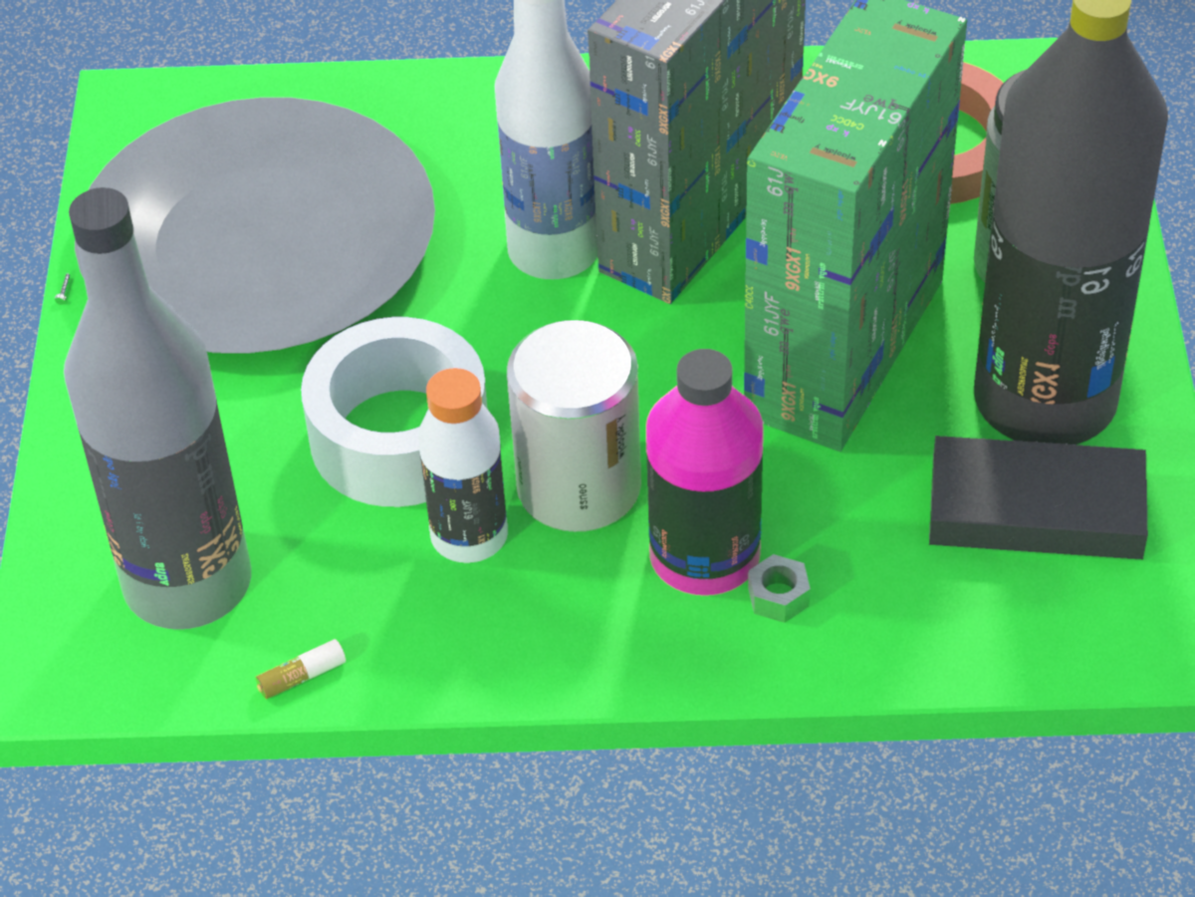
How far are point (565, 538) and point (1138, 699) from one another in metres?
0.342

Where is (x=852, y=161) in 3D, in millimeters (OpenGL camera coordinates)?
(139, 156, -1485)

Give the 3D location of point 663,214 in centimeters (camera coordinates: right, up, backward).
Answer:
(4.0, 14.2, -165.9)

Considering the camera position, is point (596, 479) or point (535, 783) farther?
point (535, 783)

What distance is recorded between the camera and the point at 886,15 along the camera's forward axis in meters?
1.562

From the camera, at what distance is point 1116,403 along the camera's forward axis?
1638mm

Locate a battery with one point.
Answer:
[300,669]

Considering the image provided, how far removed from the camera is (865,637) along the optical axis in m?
1.546

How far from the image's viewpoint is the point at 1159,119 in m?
1.466

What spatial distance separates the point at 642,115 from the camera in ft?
5.271

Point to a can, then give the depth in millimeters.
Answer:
(575, 425), 1524 millimeters

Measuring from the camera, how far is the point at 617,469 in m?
1.567

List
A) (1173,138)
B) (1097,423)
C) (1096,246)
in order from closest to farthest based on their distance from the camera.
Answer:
1. (1096,246)
2. (1097,423)
3. (1173,138)

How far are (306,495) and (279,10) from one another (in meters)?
1.685

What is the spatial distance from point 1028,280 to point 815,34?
65.43 inches

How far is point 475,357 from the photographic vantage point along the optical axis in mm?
1629

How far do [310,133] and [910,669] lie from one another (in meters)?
0.569

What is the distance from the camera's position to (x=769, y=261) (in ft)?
5.059

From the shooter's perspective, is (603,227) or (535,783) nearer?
(603,227)
